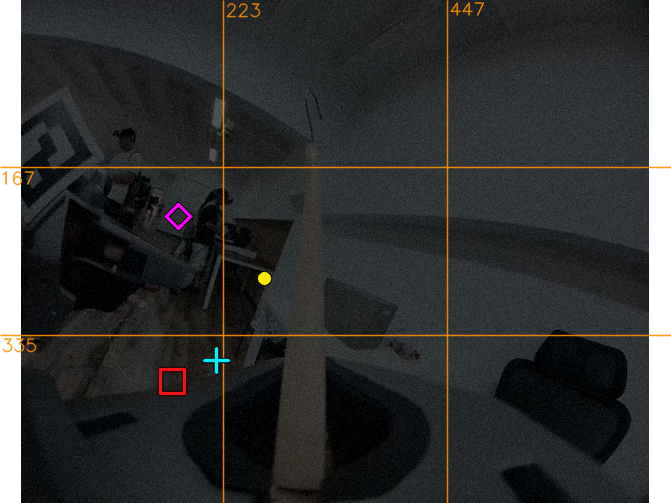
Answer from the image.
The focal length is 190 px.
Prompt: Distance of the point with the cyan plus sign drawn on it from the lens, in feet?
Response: 4.0 ft

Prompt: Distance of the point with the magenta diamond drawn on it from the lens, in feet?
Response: 16.5 ft

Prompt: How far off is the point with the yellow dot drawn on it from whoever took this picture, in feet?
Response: 9.0 ft

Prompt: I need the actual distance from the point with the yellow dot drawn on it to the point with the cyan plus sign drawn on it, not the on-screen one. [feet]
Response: 5.3 ft

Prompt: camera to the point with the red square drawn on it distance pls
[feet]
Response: 2.6 ft

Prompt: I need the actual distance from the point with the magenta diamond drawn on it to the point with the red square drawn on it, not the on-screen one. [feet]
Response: 20.3 ft

